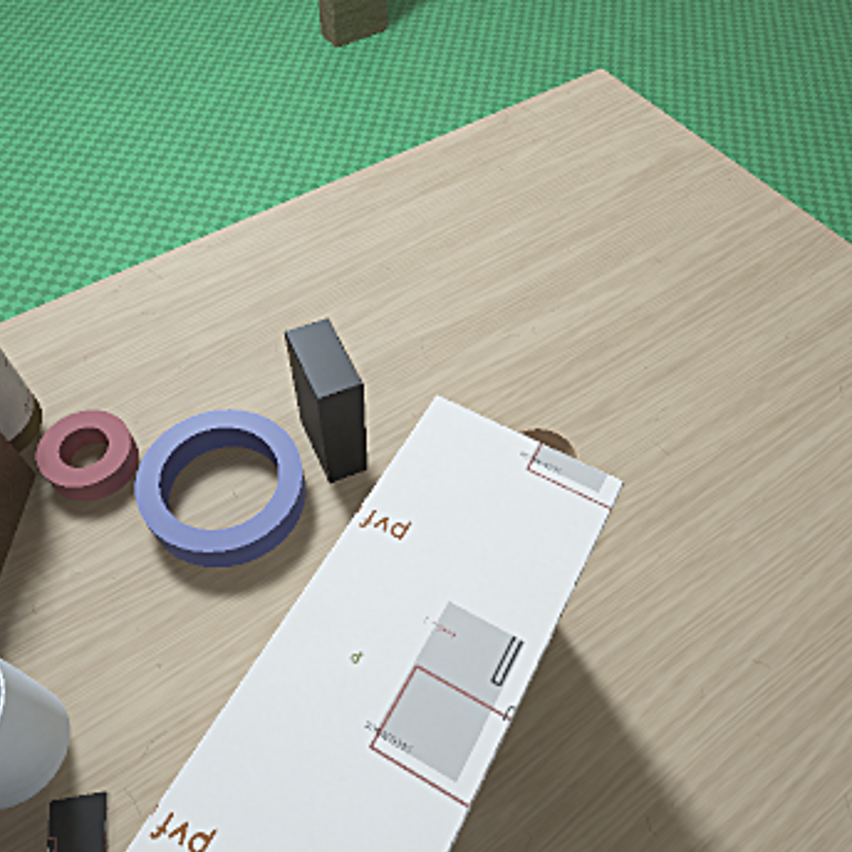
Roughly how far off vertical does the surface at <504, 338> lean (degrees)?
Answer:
90
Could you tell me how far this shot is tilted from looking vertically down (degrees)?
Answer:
35
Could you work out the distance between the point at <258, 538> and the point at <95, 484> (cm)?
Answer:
11.7
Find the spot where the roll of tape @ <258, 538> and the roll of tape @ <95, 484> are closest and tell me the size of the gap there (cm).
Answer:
1.4
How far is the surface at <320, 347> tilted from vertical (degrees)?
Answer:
90
